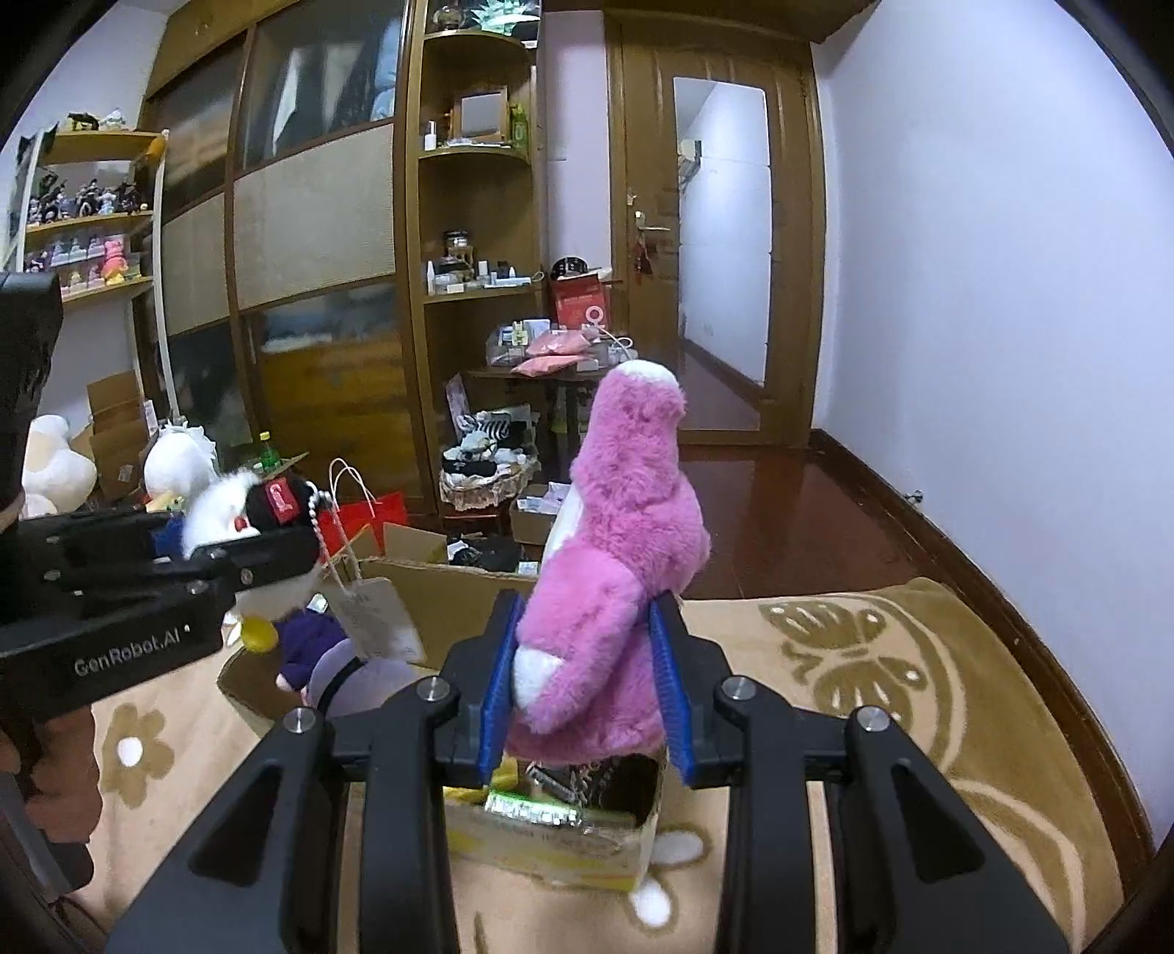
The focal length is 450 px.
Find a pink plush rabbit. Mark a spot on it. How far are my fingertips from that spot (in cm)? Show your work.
Where the fingertips would meet: at (589, 612), depth ≈ 12.9 cm
Pink plush rabbit: at (617, 558), depth ≈ 10.8 cm
Ahead = object depth - fingertip depth = 10.8 - 12.9 = -2.1 cm
Right of the fingertips ≈ 0.7 cm
Down from the fingertips ≈ -1.9 cm
Total distance = √(ahead² + right² + down²) = √((-2.1)² + 0.7² + (-1.9)²) = 2.9 cm
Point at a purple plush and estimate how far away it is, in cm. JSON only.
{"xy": [345, 661], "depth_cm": 20.3}
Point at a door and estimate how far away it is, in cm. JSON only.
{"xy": [720, 243], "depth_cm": 161.4}
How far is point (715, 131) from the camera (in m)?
1.387
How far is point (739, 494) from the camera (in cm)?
160.0
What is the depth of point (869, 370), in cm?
145.0
